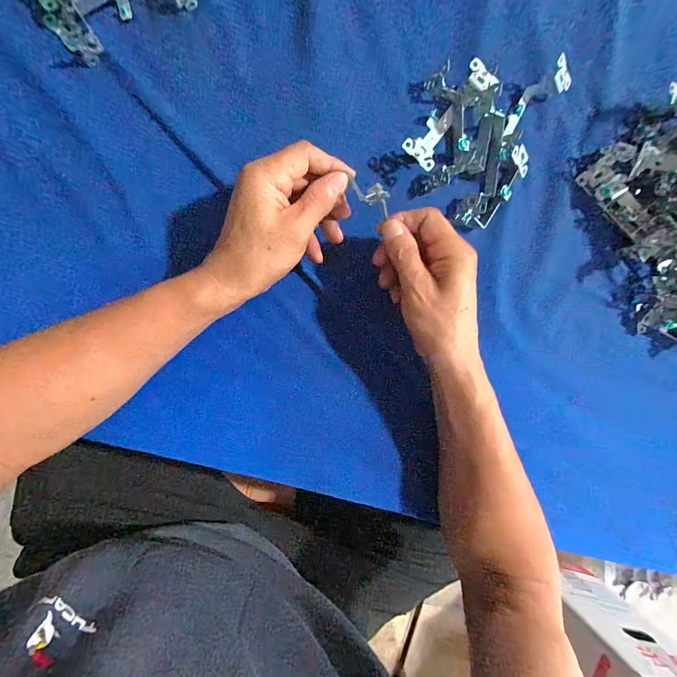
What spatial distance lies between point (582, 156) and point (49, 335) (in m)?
0.506

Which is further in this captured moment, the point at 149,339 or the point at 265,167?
the point at 149,339

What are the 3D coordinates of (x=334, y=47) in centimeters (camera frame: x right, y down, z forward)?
(-0.4, -26.8, 32.2)

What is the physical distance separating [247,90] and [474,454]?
15.14 inches

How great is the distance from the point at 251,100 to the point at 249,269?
179 mm

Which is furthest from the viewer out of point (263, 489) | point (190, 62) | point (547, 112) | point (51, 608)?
point (263, 489)

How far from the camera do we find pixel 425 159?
31.3cm

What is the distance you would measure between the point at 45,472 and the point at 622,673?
3.565 feet

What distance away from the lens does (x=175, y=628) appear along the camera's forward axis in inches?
8.14

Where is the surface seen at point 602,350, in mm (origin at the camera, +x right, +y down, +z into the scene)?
(475, 21, 630)

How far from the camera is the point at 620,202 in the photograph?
363mm

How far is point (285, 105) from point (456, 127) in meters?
0.165

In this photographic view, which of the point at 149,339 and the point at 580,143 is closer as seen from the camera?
the point at 149,339

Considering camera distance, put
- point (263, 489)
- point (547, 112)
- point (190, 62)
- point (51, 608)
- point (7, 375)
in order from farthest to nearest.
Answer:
1. point (263, 489)
2. point (547, 112)
3. point (190, 62)
4. point (7, 375)
5. point (51, 608)

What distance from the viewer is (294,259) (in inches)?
10.57

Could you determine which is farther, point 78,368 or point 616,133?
point 616,133

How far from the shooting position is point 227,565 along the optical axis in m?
0.302

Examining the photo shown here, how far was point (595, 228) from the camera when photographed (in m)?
0.370

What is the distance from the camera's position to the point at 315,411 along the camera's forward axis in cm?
38.4

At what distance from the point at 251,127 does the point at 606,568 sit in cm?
181.8

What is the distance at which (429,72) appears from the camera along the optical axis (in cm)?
32.9

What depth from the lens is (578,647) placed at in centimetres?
78.2

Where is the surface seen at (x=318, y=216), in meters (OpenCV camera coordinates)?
(-0.015, -0.093, 0.267)
